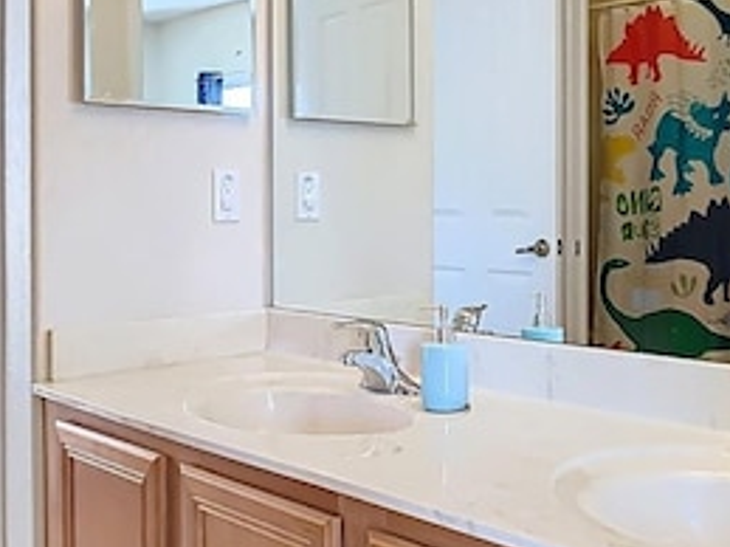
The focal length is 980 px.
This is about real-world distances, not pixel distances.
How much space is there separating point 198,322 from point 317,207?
351mm

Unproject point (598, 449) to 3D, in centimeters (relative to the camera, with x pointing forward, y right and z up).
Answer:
(129, 31, -23)

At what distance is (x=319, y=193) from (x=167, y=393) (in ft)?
1.96

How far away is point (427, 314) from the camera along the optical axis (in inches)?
74.2

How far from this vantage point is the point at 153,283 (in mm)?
1983

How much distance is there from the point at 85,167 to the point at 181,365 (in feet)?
1.42

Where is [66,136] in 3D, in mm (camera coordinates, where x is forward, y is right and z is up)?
(1849, -556, 259)

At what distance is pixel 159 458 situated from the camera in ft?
5.09

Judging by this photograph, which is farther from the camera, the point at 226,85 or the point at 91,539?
the point at 226,85

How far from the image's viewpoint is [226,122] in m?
2.08

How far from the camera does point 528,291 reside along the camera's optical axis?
167cm

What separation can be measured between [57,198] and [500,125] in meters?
0.83

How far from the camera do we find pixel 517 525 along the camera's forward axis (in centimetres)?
102

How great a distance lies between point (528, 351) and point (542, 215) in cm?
23

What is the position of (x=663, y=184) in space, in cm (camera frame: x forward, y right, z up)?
(148, 46, 14)

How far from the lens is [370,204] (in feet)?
6.71

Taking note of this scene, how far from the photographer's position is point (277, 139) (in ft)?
7.06

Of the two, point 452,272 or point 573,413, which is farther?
point 452,272

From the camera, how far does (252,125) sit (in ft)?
6.98

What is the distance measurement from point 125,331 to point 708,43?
1.20 metres
